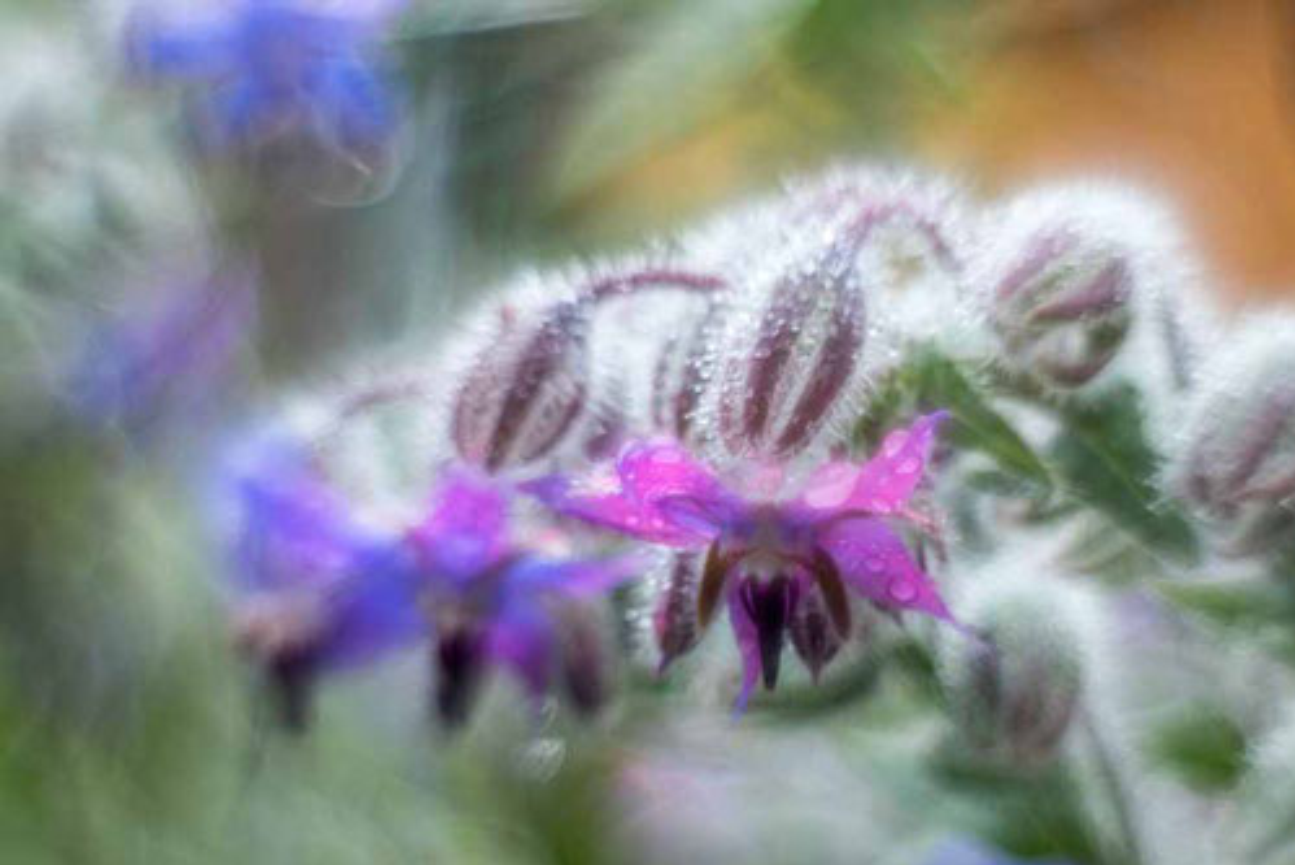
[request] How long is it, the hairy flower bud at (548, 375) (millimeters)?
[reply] 16
